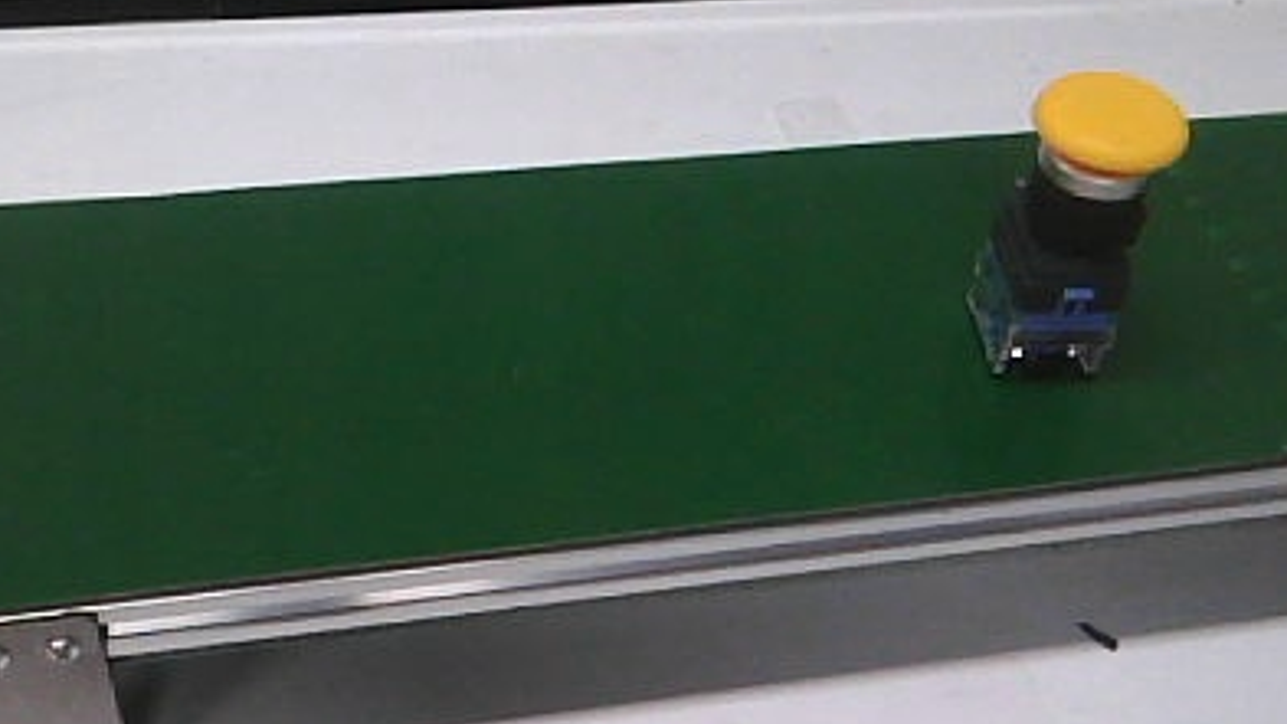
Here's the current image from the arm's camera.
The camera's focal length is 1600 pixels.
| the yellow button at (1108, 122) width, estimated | 3.6 cm |
